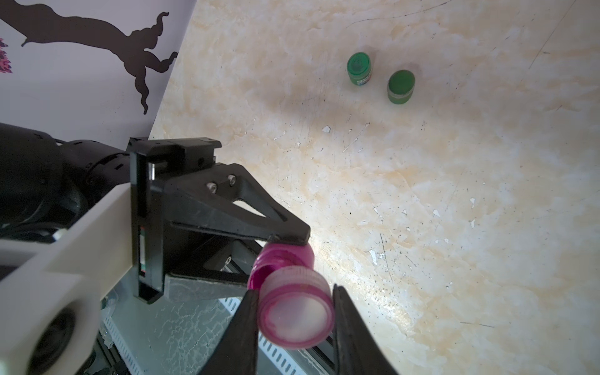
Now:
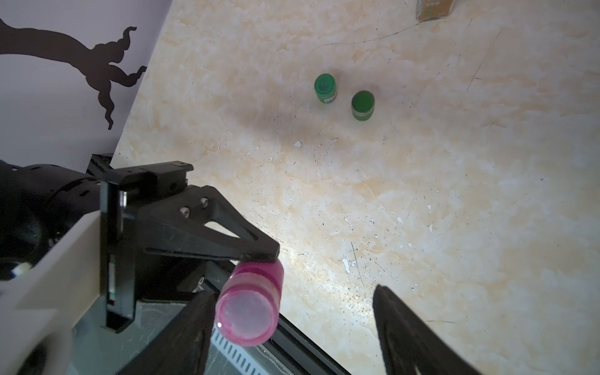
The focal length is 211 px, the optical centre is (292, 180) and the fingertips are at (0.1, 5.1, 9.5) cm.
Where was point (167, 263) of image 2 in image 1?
[194, 240]
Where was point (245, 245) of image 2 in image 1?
[273, 225]
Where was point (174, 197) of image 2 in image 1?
[201, 172]
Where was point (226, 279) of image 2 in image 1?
[253, 260]
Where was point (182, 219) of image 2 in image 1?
[209, 194]
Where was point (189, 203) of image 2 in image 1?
[216, 179]
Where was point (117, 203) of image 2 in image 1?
[146, 175]
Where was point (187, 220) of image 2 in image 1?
[214, 196]
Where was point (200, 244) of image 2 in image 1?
[227, 221]
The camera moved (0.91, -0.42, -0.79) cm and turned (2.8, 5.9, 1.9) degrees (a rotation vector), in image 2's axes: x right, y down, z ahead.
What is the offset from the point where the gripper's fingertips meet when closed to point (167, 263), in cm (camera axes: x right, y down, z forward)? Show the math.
In image 1: (194, 240)
Lens distortion: small
Corrected for the turn = (194, 240) rotated by (-2.8, -5.9, -1.9) degrees = (167, 259)
Shift in y = 259 - 263 = -4 px, too small to triangulate
Depth by eye ≈ 14.5 cm
Right of the camera ≈ -8.7 cm
Down from the camera ≈ 5.4 cm
Offset = (right, down, depth) - fingertips = (-8.7, 5.4, 14.5) - (0.1, 5.1, 9.5) = (-8.8, 0.3, 5.0) cm
Would the fingertips close on that exact spot? no
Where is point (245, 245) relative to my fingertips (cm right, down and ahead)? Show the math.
In image 1: (273, 225)
Lens distortion: small
Corrected for the turn = (273, 225) rotated by (-2.8, -5.9, -1.9) degrees = (252, 238)
Shift in x = 252 - 245 = 7 px, too small to triangulate
Depth by eye ≈ 12.9 cm
Right of the camera ≈ -2.9 cm
Down from the camera ≈ 3.7 cm
Offset = (right, down, depth) - fingertips = (-2.9, 3.7, 12.9) - (0.1, 5.1, 9.5) = (-3.0, -1.4, 3.4) cm
Would the fingertips close on that exact spot? no
